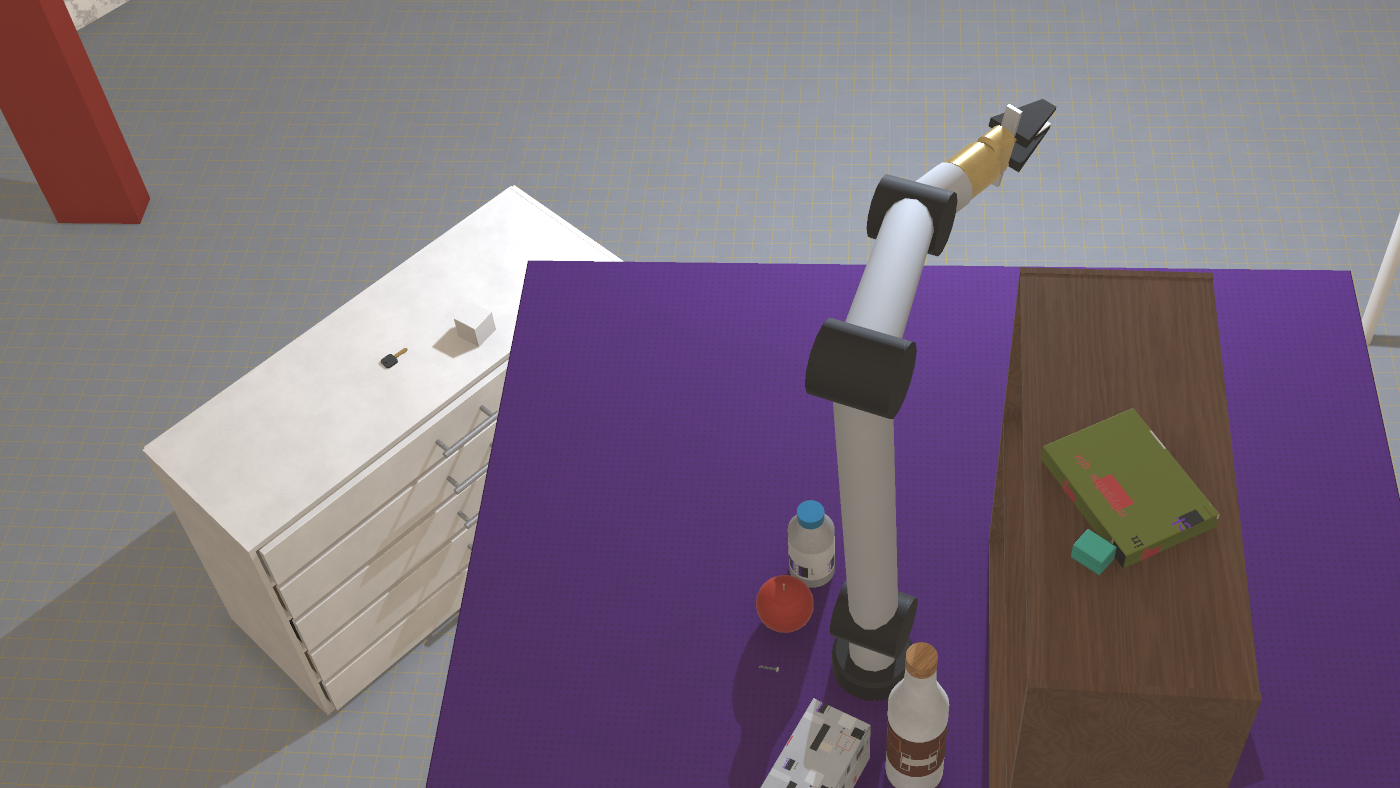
Query: The block located at (1093, 552) and the bottle located at (811, 545): which of them is farther from the lens?
Result: the bottle
Query: please estimate depth for pixel (843, 403)
I need it in feet.
Result: approximately 4.6 feet
Query: Work out how far the block located at (1093, 552) is from the bottle located at (811, 545). I need it in feet.
Result: approximately 1.8 feet
